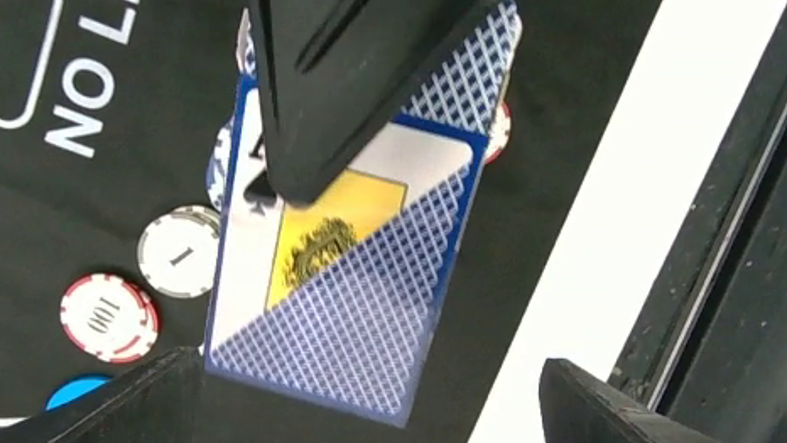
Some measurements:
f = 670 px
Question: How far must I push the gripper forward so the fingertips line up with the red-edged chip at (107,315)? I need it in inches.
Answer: 4.3 inches.

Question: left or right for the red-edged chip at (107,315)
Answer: Left.

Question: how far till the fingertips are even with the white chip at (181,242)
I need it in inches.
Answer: 5.1 inches.

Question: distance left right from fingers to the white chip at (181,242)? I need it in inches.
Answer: 3.7 inches to the left.

